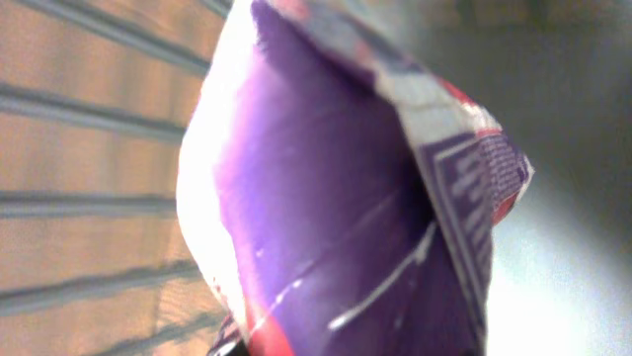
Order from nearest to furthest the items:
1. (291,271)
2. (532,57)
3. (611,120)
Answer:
1. (291,271)
2. (611,120)
3. (532,57)

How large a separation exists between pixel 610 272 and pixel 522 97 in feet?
0.39

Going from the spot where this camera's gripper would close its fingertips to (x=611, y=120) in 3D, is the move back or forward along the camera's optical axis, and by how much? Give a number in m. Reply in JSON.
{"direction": "forward", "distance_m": 0.100}

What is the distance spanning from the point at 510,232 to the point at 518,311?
0.05 meters

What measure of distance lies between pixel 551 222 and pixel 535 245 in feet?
0.06

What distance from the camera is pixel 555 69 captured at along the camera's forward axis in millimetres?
212

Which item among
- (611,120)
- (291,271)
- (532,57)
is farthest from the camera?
(532,57)

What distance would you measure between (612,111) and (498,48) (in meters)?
0.08

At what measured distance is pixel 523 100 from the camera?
0.22m

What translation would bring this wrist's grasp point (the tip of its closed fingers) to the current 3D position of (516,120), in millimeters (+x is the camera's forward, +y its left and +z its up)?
(121, -136, 74)

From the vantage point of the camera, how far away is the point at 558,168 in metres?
0.20

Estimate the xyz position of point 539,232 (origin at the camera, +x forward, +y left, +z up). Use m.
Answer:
(0.205, -0.143, -0.035)

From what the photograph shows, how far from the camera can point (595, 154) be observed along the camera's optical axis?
197mm

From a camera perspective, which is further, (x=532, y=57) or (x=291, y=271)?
(x=532, y=57)

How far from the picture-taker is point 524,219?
0.688 feet

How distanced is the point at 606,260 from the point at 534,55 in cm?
13.8

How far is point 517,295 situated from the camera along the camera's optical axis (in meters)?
0.21

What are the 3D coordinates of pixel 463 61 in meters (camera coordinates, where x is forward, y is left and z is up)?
(0.236, -0.108, 0.087)

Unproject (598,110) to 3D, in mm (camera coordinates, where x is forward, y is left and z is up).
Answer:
(198, -176, 43)

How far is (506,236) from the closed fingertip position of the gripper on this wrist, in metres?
0.17

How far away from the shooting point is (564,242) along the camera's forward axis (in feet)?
0.65

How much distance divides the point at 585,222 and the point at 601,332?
6.4cm

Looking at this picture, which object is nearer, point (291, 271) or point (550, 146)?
point (291, 271)

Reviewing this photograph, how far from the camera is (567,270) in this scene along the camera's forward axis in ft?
0.65

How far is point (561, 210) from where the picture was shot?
7.93 inches

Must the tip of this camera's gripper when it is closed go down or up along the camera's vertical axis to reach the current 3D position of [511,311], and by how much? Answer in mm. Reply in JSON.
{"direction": "down", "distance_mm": 52}
